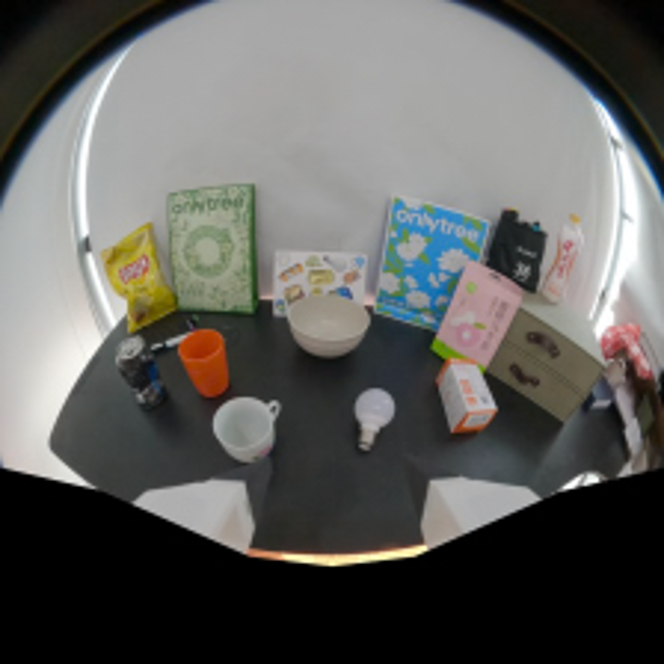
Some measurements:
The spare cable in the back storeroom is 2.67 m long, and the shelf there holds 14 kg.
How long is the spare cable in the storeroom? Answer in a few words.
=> 2.67 m
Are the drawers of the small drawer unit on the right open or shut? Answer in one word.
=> Shut
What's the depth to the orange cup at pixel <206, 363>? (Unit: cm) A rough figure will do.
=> 33 cm
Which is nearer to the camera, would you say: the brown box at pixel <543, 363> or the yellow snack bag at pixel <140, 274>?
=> the brown box
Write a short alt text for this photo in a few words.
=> Household items on a dark table
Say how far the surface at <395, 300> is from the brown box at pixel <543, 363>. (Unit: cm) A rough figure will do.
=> 37 cm
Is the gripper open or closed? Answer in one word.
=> Open
